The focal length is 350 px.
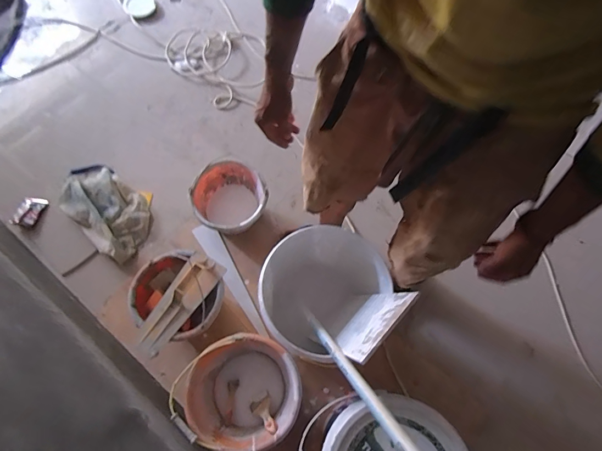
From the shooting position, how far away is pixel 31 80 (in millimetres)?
1444

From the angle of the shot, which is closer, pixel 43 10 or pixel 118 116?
pixel 118 116

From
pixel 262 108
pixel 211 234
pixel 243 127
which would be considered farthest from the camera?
pixel 243 127

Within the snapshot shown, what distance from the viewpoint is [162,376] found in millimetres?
1060

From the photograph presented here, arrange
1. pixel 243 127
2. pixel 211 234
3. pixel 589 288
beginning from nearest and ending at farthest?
1. pixel 211 234
2. pixel 243 127
3. pixel 589 288

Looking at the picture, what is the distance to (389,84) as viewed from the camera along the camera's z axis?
1.567ft

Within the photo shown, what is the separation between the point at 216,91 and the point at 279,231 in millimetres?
640

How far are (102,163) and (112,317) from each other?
0.57 m

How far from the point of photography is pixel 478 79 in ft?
1.16

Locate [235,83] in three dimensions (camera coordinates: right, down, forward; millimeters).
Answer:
(-266, -582, 1450)

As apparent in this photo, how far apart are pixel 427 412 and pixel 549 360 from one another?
24.31 inches

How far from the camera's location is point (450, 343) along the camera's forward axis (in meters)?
1.14

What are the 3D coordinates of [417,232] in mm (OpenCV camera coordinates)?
(205, 12, 624)

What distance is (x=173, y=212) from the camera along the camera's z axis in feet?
4.12

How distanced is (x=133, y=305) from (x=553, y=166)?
0.99 metres

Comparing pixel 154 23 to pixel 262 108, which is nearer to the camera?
pixel 262 108

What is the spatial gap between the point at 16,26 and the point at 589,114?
6.857ft

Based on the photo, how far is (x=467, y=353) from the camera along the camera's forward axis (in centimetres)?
112.3

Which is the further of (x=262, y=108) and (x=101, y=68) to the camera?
(x=101, y=68)

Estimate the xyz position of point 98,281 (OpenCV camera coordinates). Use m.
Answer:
(-0.651, 0.179, 1.139)

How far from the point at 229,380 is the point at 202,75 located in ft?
3.82

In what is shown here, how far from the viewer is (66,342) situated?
87.2cm

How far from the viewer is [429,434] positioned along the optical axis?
74.6 centimetres
